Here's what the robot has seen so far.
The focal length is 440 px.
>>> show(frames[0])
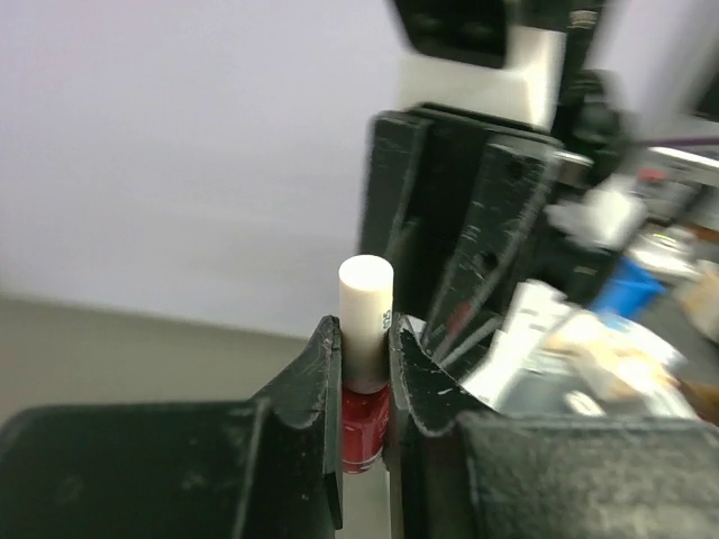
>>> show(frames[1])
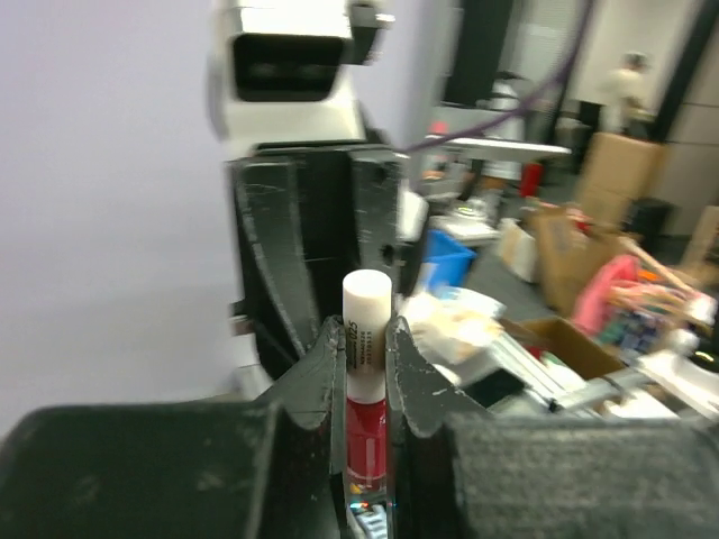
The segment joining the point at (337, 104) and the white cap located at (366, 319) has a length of 102 mm.
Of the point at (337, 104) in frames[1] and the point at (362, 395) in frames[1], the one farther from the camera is the point at (337, 104) in frames[1].
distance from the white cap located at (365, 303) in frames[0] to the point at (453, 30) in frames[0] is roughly 96 mm
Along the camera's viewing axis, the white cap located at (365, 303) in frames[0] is 114 mm out.
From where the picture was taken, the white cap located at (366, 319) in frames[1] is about 127 mm away.
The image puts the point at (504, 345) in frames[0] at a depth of 492 mm.
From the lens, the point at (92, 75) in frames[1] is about 515 mm away.
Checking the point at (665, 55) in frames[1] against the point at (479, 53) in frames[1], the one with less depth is the point at (479, 53) in frames[1].
